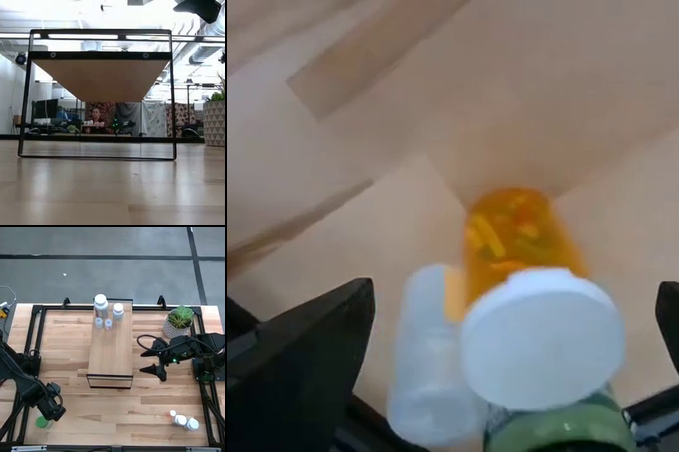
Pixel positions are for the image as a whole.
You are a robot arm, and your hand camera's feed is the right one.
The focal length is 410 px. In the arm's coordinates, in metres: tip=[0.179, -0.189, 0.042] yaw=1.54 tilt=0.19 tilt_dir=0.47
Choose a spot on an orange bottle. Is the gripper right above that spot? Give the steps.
Orange bottle: pixel (511, 245)
Going straight down, the gripper lands at: (524, 300)
Gap right in the picture: about 0.001 m
Gap up in the picture: about -0.003 m
Picture right, in the arm's axes = (cos(yaw), sin(yaw)) = (cos(1.54), sin(1.54)) = (0.031, 1.000)
Picture up, in the arm's axes = (-sin(yaw), cos(yaw)) = (-1.000, 0.031)
Move = gap right * picture right + gap up * picture up = 0.001 * (0.031, 1.000) + (-0.003) * (-1.000, 0.031) = (0.003, 0.001) m
Target = tip + move = (0.179, -0.189) + (0.003, 0.001) = (0.182, -0.188) m
Distance to move = sqrt(0.003^2 + 0.001^2) = 0.003 m
Lined up (within 0.02 m)? 0.003 < 0.02, so yes
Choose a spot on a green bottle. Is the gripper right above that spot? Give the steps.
Green bottle: pixel (560, 426)
Going straight down, the gripper lands at: (524, 300)
Gap right in the picture: about 0.014 m
Gap up in the picture: about -0.055 m
Picture right, in the arm's axes = (cos(yaw), sin(yaw)) = (cos(1.54), sin(1.54)) = (0.031, 1.000)
Picture up, in the arm's axes = (-sin(yaw), cos(yaw)) = (-1.000, 0.031)
Move = gap right * picture right + gap up * picture up = 0.014 * (0.031, 1.000) + (-0.055) * (-1.000, 0.031) = (0.055, 0.012) m
Target = tip + move = (0.179, -0.189) + (0.055, 0.012) = (0.234, -0.177) m
Distance to move = sqrt(0.055^2 + 0.012^2) = 0.056 m
Lined up (within 0.02 m)? 0.056 >= 0.02, so no
